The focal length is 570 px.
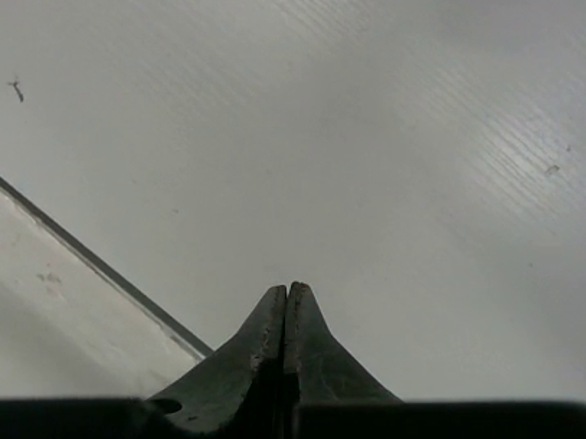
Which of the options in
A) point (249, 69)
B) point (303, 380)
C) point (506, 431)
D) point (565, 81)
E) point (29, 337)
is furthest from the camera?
point (29, 337)

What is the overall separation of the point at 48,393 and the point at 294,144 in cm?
36.7

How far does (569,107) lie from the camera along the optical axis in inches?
8.76

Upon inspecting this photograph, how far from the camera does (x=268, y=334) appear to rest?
0.352 ft

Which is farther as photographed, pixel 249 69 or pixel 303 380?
pixel 249 69

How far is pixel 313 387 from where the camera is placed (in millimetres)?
82

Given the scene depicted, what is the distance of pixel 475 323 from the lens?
291mm

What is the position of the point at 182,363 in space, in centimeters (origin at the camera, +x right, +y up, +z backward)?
(-7.7, -10.0, -39.8)

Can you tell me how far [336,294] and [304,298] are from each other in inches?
7.34

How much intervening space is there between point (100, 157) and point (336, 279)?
0.155 meters

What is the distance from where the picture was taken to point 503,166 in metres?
0.245

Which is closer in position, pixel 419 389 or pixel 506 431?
pixel 506 431

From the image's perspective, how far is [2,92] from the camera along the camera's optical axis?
34.1cm

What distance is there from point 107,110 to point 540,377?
0.274 meters

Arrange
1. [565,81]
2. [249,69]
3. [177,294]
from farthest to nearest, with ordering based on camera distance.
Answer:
[177,294] > [249,69] > [565,81]

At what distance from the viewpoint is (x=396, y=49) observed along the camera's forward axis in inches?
9.37

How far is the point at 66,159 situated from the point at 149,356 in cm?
15.1

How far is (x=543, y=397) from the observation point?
11.77 inches

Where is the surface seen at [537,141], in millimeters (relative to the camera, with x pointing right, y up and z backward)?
(102, 32, -234)

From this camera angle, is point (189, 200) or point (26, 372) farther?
point (26, 372)

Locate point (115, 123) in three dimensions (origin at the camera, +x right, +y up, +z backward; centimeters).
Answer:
(-9.8, 5.3, -31.8)

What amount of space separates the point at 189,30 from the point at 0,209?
209 millimetres

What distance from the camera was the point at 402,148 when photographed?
259 mm
